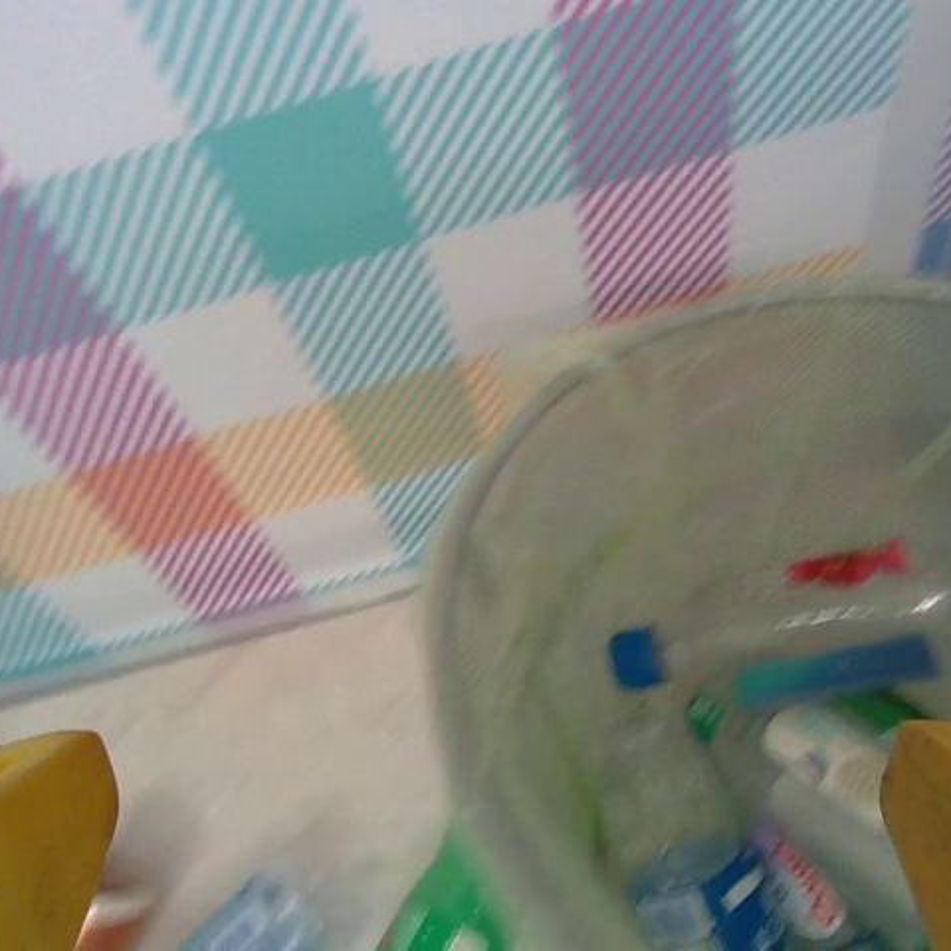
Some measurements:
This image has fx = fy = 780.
To grasp the blue-capped bottle seen at (684, 862), the jaws have to slide right.
The gripper's vertical error to the blue-capped bottle seen at (684, 862), expressed in its own frame, is 10 inches down.
The forward distance from the fingertips along the gripper's pointing direction to the blue-capped bottle seen at (684, 862) is 7 inches.
